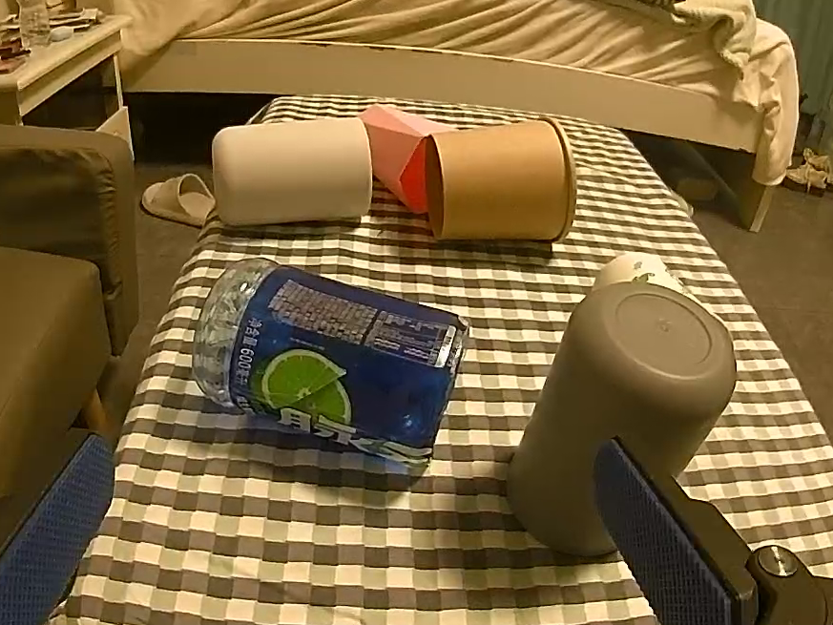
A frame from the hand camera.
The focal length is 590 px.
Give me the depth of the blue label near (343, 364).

0.227 meters

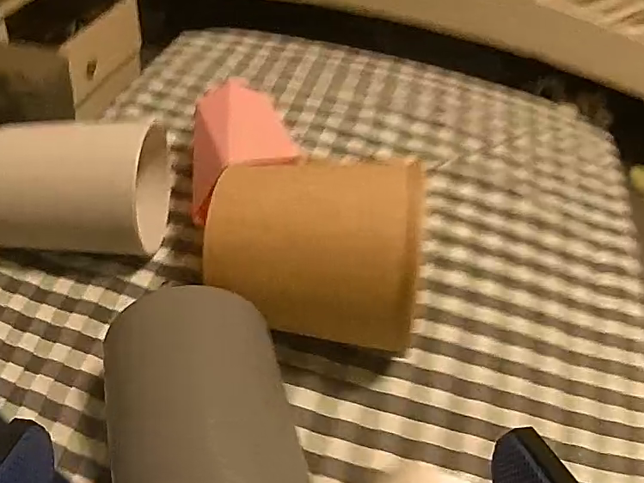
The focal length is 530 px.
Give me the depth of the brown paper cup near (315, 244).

0.202 meters

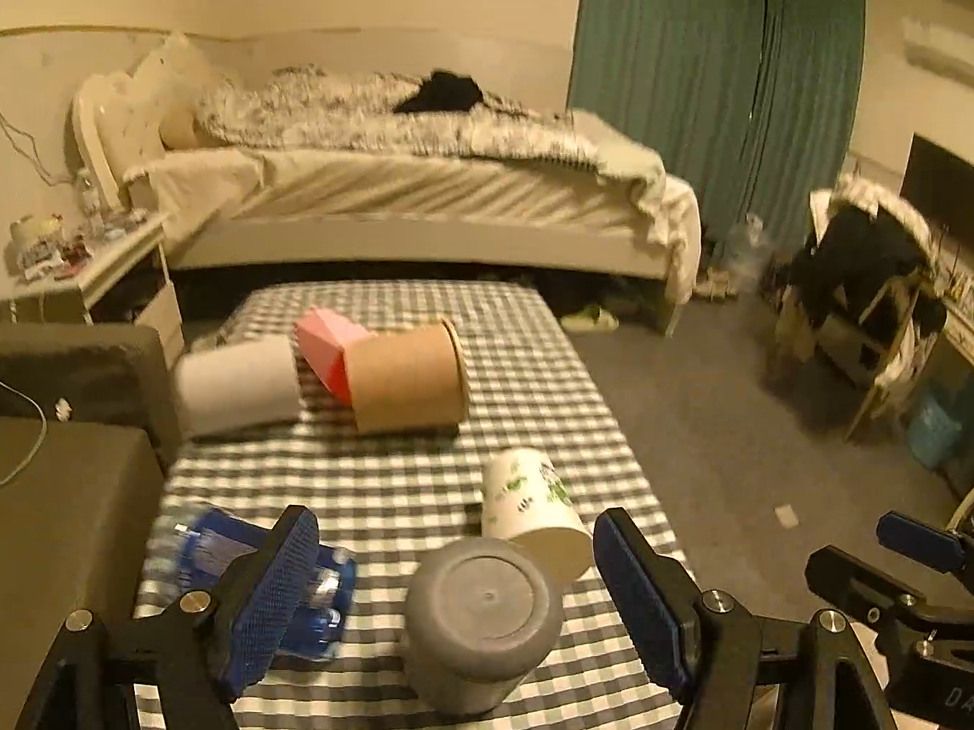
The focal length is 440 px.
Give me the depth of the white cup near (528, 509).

0.244 meters

